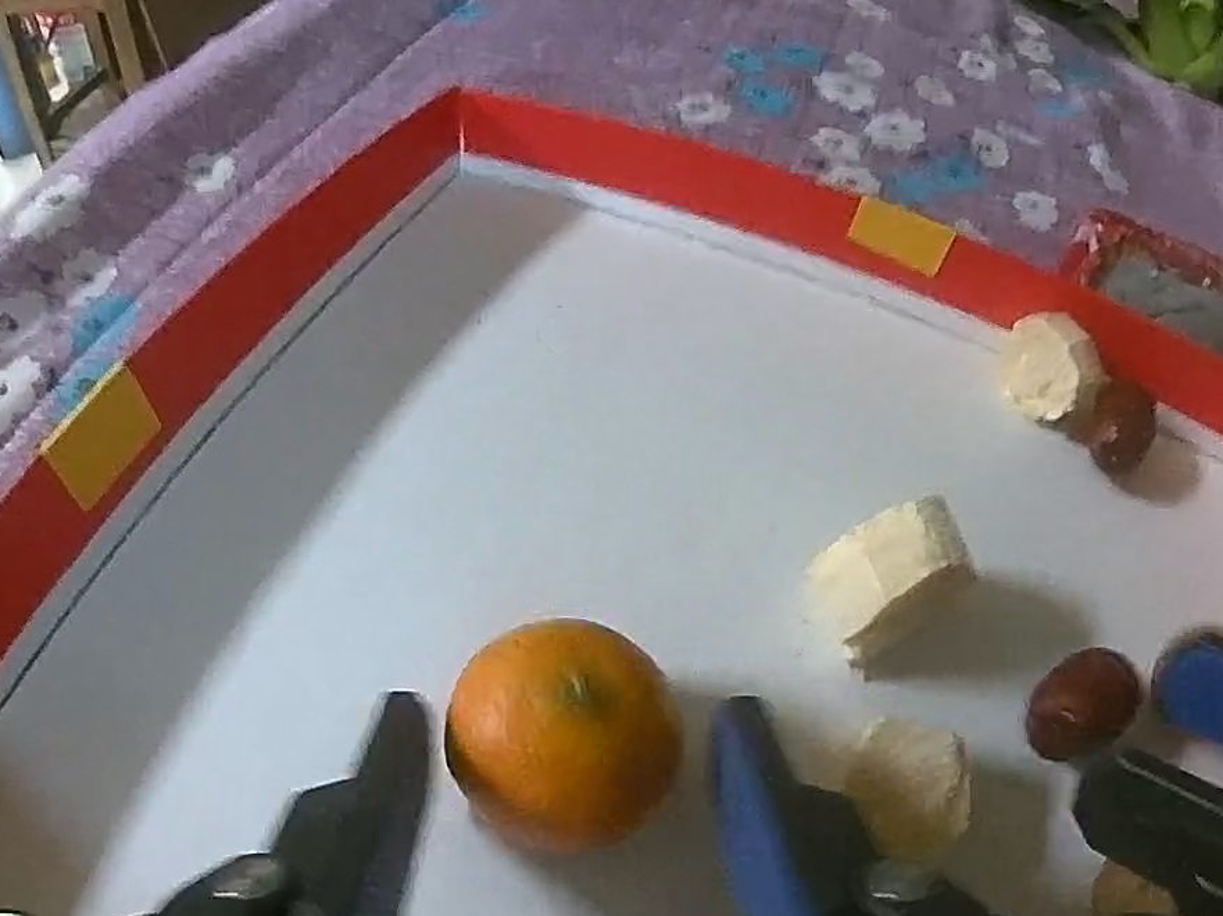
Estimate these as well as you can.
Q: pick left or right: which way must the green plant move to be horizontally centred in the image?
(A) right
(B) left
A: B
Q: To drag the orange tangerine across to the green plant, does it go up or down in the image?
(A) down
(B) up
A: B
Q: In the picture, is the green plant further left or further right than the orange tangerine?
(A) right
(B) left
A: A
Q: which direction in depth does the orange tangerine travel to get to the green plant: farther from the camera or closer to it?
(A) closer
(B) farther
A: B
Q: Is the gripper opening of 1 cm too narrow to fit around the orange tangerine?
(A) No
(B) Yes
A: B
